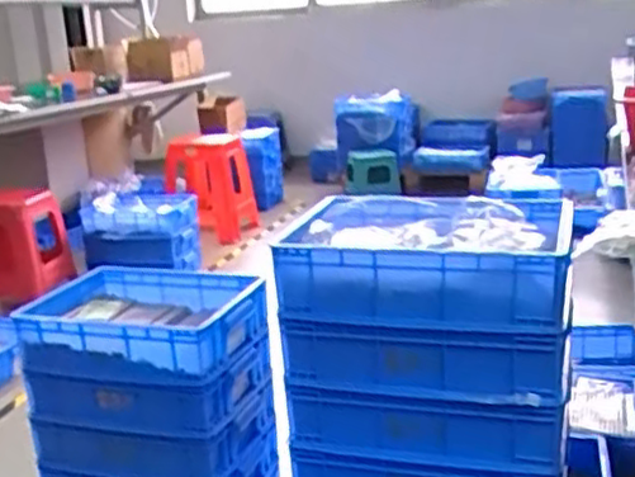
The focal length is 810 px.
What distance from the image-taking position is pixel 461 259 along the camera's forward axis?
3.407ft

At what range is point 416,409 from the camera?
3.697 ft

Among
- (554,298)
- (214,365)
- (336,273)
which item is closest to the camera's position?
(554,298)

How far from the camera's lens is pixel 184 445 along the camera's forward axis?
1464 mm

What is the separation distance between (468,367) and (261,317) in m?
0.619

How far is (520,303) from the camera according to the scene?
102.6 centimetres

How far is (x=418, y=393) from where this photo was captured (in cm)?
111.4

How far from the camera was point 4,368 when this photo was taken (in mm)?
2383

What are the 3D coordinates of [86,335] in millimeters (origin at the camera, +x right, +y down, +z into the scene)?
(-415, 175, 1468)

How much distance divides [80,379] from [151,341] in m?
0.171

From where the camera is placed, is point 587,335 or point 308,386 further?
point 587,335

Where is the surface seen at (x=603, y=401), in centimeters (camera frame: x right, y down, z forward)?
(66.4, 37.8, 184.6)

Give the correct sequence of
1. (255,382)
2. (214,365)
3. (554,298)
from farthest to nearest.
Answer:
1. (255,382)
2. (214,365)
3. (554,298)

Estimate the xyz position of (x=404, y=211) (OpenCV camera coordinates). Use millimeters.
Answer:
(147, -46, 1350)

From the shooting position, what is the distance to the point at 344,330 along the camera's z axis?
1.119 m

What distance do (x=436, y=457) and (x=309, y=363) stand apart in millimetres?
223

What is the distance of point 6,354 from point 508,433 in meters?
1.790

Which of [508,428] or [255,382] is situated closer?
[508,428]

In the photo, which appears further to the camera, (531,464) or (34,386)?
(34,386)

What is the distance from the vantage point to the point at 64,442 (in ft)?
5.001

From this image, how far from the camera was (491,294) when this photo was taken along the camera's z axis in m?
1.040

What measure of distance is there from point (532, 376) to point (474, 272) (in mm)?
162

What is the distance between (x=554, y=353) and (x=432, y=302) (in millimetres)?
170
